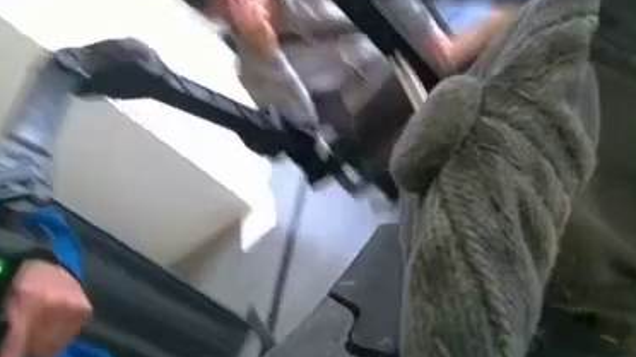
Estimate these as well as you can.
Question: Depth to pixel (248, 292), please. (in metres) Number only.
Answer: 2.94

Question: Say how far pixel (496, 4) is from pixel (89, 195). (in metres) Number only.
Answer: 3.22

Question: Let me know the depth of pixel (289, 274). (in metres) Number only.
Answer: 2.74

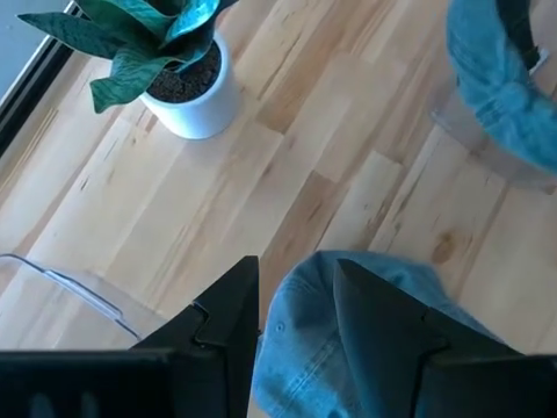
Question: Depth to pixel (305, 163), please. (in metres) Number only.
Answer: 0.40

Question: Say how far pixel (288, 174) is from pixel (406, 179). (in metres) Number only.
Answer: 0.12

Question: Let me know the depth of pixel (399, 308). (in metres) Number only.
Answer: 0.07

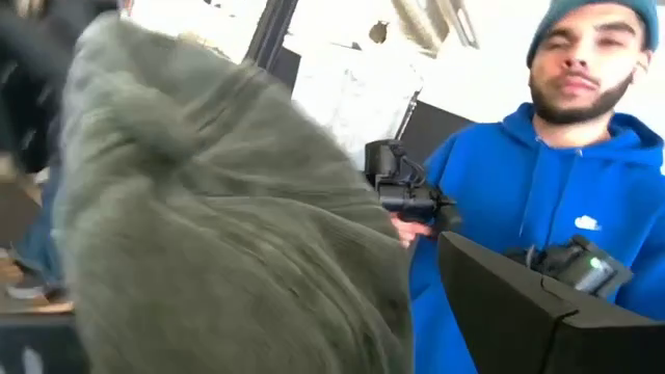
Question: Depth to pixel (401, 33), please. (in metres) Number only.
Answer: 3.61

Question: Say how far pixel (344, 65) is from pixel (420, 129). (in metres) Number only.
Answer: 0.70

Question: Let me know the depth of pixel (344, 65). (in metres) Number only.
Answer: 2.33

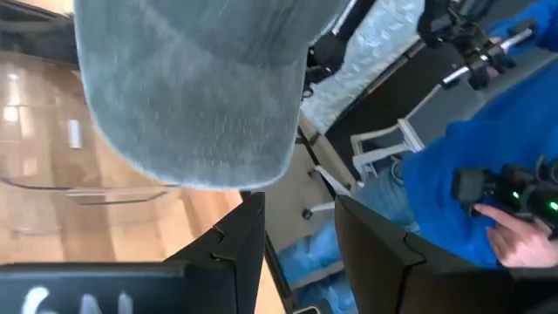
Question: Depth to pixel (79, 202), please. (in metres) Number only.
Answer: 0.30

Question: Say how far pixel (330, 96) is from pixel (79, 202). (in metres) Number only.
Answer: 2.21

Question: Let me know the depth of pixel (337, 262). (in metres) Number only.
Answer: 1.08

